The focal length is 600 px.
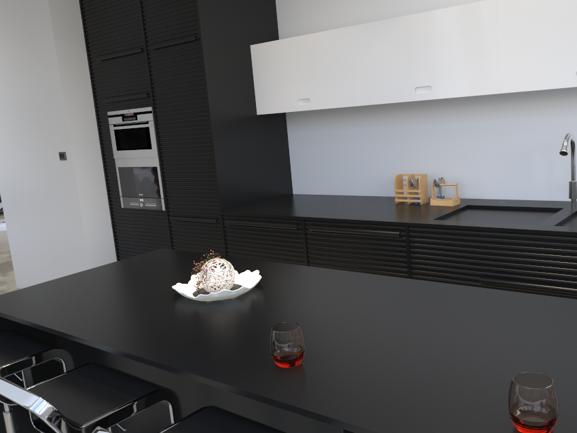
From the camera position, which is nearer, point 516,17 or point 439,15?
point 516,17

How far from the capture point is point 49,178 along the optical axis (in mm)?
5313

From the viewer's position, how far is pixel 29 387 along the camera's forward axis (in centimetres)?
192

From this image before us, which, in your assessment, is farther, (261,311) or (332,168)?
(332,168)

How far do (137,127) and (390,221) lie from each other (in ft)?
7.61

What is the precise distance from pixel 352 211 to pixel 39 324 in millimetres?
2195

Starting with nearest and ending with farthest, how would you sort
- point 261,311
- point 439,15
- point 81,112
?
point 261,311 → point 439,15 → point 81,112

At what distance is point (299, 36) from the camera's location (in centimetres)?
419

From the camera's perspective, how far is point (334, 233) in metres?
3.73

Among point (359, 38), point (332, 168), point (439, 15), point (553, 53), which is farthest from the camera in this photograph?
point (332, 168)

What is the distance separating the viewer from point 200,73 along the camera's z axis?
4.22 meters

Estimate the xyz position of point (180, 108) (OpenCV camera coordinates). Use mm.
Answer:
(-794, -795, 4430)

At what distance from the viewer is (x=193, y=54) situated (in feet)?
13.9

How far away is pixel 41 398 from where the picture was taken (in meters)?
1.58

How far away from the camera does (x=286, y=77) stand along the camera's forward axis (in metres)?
4.33

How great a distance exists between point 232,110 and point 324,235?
1.25 metres

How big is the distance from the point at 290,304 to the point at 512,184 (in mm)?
2209

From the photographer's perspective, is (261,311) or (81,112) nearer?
(261,311)

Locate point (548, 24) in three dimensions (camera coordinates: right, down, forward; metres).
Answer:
(1.36, -1.00, 3.14)

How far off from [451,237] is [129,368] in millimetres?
1778

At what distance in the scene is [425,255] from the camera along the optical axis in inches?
132

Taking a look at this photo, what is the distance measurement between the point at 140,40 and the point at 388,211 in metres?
2.32

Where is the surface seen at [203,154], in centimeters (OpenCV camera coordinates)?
(-62, -45, 437)
